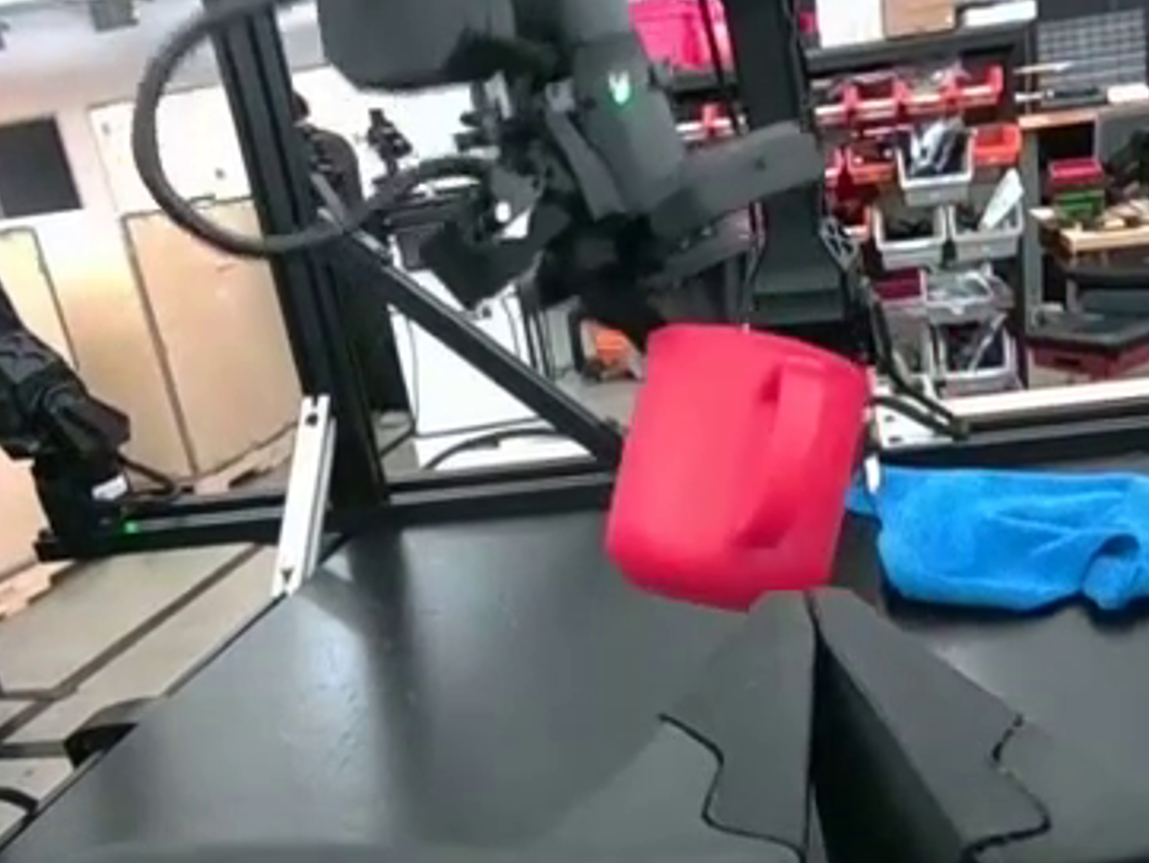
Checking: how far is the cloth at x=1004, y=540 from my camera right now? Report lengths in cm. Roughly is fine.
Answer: It's 57cm away.
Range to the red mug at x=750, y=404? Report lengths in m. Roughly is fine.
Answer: The red mug at x=750, y=404 sits about 0.35m away.
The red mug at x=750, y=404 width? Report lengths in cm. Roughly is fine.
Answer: Around 8cm across.
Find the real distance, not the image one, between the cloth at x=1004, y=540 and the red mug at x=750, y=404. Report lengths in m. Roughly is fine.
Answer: It's about 0.28m.
